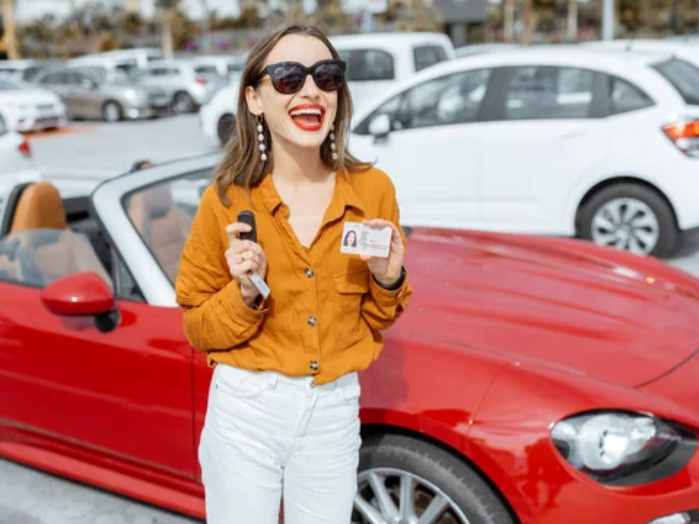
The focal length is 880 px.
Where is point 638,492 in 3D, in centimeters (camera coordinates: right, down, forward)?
(75, 60, 230)

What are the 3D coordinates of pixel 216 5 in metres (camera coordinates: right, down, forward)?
(-7.09, -13.70, 46.55)

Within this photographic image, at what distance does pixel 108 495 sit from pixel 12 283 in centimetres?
90

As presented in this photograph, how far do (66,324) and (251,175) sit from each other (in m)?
1.37

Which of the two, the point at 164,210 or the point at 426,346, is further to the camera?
the point at 164,210

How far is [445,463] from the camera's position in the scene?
95.8 inches

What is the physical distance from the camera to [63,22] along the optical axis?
4339 cm

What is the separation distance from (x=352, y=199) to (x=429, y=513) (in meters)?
1.02

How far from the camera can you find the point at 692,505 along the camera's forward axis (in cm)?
233

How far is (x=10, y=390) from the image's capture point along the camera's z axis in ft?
10.5

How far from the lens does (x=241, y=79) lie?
195 cm

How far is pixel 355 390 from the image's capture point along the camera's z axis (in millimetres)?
2019

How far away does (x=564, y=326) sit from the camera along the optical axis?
9.32 ft

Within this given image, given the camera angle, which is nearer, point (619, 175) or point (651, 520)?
point (651, 520)

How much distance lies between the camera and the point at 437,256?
3.54 m

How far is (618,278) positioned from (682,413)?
109 centimetres

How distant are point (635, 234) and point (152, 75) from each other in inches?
748

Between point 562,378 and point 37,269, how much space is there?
82.7 inches

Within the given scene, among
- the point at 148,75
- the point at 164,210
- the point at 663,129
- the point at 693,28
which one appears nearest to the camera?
the point at 164,210

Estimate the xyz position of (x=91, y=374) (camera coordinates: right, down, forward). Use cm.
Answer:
(-88, 38, 295)

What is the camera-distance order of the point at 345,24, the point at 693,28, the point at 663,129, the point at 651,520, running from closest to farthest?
the point at 651,520, the point at 663,129, the point at 345,24, the point at 693,28

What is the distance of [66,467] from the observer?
318 centimetres

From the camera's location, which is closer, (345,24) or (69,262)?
(69,262)
